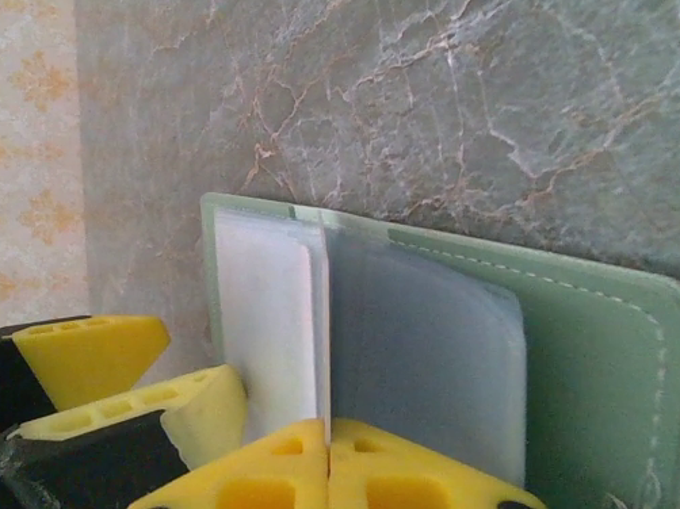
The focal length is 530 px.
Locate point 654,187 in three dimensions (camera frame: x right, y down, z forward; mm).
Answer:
(41, -9, 69)

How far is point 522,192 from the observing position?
8.6 cm

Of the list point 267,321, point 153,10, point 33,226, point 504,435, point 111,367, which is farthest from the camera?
point 33,226

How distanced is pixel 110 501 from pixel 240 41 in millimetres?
142

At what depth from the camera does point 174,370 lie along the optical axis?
0.934 ft

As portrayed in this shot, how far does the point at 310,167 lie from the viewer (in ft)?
0.467

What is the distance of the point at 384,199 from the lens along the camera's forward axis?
0.117 metres

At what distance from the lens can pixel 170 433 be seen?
0.136m

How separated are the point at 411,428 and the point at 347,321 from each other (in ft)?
0.095

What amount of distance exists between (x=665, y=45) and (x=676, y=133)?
1.1 cm

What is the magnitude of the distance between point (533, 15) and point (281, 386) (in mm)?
115

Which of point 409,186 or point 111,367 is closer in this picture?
point 409,186

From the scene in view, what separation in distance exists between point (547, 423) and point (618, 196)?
0.119 ft

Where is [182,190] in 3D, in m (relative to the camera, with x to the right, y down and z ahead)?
(-0.074, -0.030, 0.245)

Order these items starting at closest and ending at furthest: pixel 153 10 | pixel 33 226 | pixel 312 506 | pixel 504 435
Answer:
pixel 312 506 → pixel 504 435 → pixel 153 10 → pixel 33 226

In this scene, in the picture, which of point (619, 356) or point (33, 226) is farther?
point (33, 226)

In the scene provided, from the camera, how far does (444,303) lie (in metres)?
0.098

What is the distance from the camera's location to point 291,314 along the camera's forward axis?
0.475 feet

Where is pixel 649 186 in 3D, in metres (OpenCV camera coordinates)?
(0.040, -0.009, 0.069)

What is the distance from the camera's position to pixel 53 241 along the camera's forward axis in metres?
0.570

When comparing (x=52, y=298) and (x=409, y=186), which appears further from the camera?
(x=52, y=298)

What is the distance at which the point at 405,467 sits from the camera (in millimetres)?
73
